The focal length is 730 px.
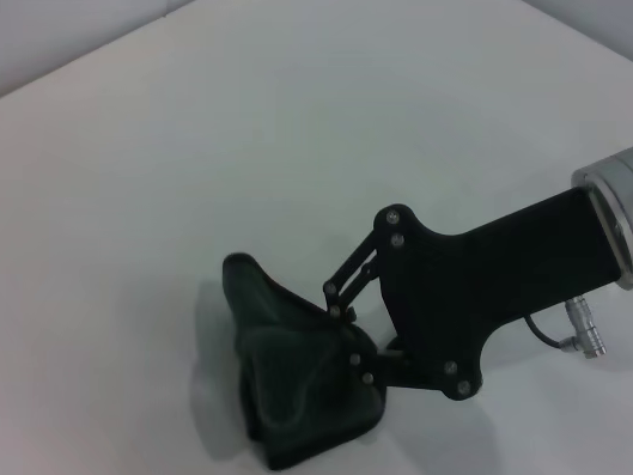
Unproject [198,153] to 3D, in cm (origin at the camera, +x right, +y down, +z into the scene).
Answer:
(-7.6, -5.4, 46.9)

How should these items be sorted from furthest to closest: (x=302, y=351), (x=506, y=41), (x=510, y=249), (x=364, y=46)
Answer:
1. (x=506, y=41)
2. (x=364, y=46)
3. (x=302, y=351)
4. (x=510, y=249)

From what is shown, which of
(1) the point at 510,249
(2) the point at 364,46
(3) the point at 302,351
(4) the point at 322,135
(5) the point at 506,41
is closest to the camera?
(1) the point at 510,249

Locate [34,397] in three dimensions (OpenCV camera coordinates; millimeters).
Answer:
(-125, 71, 324)

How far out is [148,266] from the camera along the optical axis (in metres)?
0.40

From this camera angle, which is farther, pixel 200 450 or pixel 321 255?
pixel 321 255

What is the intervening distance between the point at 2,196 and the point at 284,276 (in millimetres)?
157

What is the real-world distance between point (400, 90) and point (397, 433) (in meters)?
0.32

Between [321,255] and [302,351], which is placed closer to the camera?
[302,351]

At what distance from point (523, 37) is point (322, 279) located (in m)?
0.44

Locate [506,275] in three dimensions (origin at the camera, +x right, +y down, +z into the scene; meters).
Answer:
(0.075, 0.015, 0.289)

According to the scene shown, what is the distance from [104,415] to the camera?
0.33 meters

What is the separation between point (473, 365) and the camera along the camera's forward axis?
11.65 inches

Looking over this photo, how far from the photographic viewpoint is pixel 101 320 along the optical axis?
0.36m

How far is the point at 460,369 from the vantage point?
295 mm

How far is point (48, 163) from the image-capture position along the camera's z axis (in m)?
0.42

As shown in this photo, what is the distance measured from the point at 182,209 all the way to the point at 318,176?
0.344 feet

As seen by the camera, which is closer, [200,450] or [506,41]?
[200,450]

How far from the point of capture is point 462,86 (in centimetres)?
64.1

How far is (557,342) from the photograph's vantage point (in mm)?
446

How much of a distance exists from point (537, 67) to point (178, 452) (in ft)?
1.77

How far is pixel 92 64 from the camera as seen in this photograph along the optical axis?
0.49 m

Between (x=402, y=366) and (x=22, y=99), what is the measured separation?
0.29m
